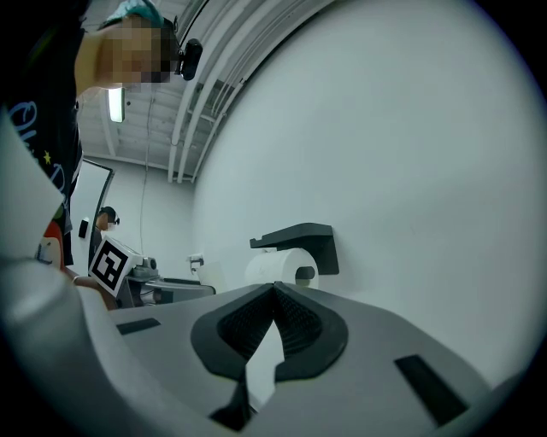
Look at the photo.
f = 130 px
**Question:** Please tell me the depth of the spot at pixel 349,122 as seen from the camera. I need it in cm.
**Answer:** approximately 23.5 cm

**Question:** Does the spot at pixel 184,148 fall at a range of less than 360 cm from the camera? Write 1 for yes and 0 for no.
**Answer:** 1

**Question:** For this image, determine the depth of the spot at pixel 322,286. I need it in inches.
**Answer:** approximately 9.8 in

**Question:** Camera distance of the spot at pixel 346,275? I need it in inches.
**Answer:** approximately 8.5 in

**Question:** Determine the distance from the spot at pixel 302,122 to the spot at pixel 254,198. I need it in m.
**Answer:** approximately 0.317 m

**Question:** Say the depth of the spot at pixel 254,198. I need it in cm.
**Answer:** approximately 49.7 cm

